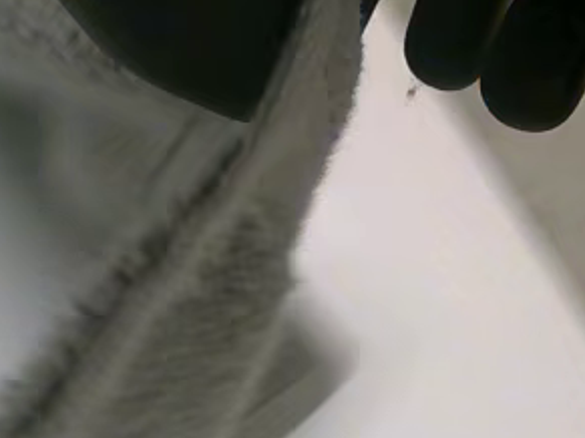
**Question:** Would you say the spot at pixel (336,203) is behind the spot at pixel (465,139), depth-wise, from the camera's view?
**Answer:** No.

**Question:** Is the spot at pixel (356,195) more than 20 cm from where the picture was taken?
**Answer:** Yes.

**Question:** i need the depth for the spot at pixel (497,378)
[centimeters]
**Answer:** ~54.4 cm.

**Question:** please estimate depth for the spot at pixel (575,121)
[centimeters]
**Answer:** ~65.7 cm.

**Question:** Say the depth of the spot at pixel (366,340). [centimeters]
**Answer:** ~47.9 cm.

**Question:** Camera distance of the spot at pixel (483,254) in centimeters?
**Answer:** ~61.4 cm.

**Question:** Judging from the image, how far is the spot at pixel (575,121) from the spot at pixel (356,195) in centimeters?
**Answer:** ~23.9 cm.

